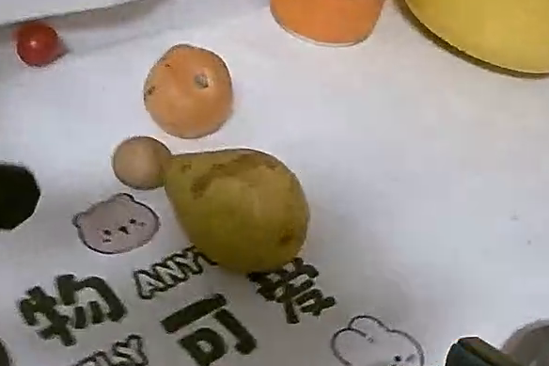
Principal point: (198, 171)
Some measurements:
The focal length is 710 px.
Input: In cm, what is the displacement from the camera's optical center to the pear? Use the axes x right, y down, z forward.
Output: (0.9, 1.1, 28.5)
